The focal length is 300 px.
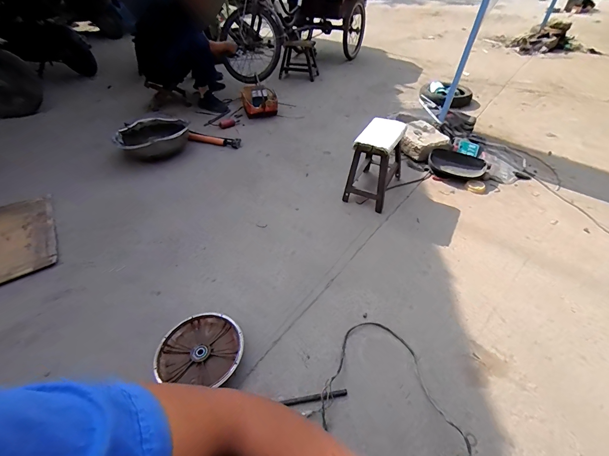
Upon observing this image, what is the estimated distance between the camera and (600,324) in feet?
2.590

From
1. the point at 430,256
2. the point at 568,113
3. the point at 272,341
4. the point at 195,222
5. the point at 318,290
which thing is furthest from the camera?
the point at 568,113

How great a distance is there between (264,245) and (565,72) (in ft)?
8.050

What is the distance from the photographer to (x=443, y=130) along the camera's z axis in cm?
144.6

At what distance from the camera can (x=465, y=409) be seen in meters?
0.672

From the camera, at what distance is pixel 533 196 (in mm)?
1186

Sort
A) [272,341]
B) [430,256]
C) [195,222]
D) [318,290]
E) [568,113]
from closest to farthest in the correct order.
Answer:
[272,341] → [318,290] → [430,256] → [195,222] → [568,113]

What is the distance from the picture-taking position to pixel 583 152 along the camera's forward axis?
4.595ft

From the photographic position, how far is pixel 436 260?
989 mm

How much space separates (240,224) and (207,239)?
5.25 inches

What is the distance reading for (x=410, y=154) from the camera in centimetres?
141.2

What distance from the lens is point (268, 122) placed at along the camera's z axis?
1.752 m

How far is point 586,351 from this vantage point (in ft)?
2.438

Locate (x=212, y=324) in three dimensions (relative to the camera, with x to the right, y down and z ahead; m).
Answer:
(-0.245, 0.255, 0.806)

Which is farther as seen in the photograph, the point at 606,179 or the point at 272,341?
the point at 606,179

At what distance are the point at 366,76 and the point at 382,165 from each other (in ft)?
4.641

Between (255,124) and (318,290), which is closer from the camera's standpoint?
(318,290)

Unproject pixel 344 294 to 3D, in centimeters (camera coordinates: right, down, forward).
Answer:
(11.8, 19.7, 90.3)

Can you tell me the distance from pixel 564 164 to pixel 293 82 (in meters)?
1.749

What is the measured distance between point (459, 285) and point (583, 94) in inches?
70.74

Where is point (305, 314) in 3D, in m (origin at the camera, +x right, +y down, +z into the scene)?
(0.002, 0.245, 0.858)

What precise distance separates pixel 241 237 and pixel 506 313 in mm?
849

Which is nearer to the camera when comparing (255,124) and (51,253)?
(51,253)
